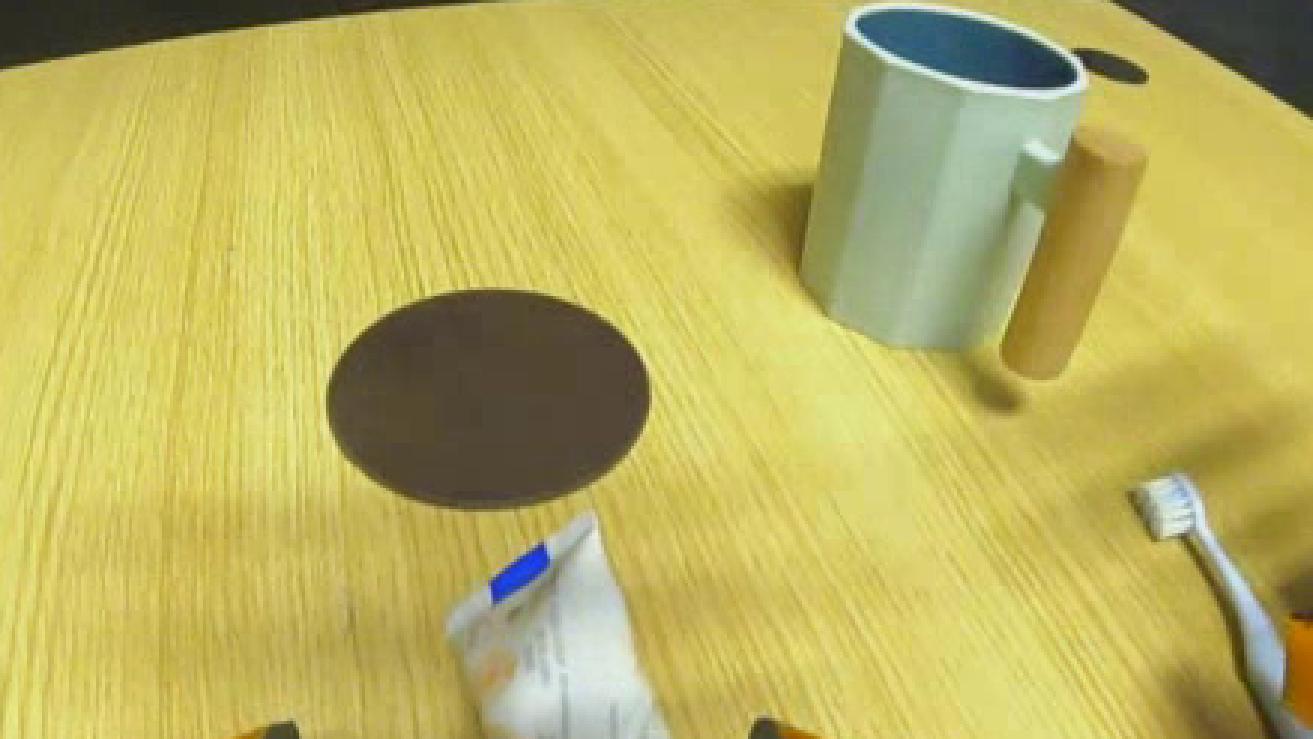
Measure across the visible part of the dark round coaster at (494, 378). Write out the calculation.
True size: about 8.7 cm
Edges: (327, 399), (647, 399)
Apparent size = 647 - 327 = 320 px
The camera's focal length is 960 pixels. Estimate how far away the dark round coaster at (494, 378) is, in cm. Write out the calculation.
Depth = focal length * true size / apparent size = 960 * 8.7 / 320 = 26.1 cm
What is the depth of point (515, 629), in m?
0.188
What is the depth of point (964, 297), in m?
0.257
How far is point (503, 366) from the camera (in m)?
0.266
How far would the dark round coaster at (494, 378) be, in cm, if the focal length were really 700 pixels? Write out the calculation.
Depth = focal length * true size / apparent size = 700 * 8.7 / 320 = 19.0 cm
